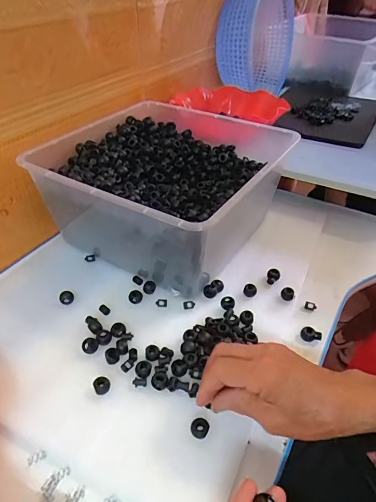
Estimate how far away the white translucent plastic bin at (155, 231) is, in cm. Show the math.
Edge pixels: (21, 153), (241, 248)
Physical size ≈ 37.2 cm
Size in pixels = √((241 - 21)² + (248 - 153)²) = 240 px
Focal length ≈ 370 px
Depth = focal length × physical size / size in pixels = 370 × 37.2 / 240 = 57.4 cm
